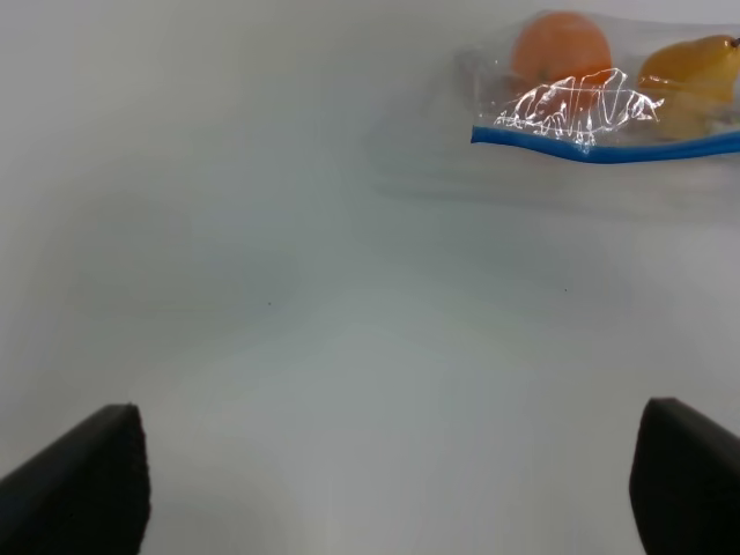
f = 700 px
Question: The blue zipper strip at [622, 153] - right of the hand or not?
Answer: Yes.

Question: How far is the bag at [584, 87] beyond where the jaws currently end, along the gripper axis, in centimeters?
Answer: For the fingertips to be even with the bag at [584, 87], the arm must advance 40.6cm.

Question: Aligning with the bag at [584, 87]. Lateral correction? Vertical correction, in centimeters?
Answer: The in-plane displacement between the gripper axis and the bag at [584, 87] amounts to 14.5cm to the right and 0.7cm up.

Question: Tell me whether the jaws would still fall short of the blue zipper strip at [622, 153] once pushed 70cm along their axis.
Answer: No.

